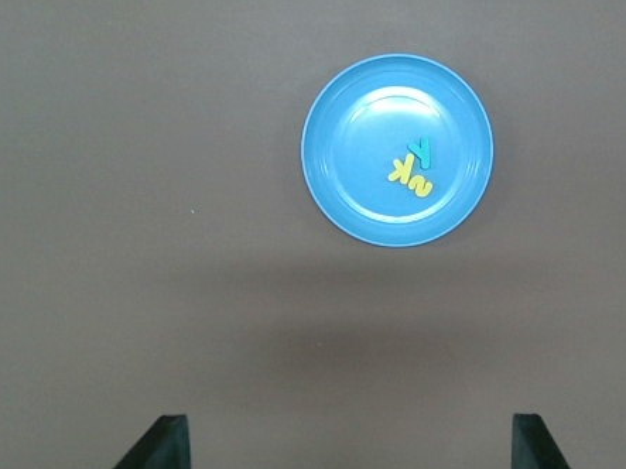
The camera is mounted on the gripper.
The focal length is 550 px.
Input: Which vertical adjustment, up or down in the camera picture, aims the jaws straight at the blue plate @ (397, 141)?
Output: up
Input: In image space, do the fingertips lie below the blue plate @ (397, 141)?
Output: yes
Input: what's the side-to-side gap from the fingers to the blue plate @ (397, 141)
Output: right: 21 mm
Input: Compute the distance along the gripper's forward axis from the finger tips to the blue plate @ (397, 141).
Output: 427 mm
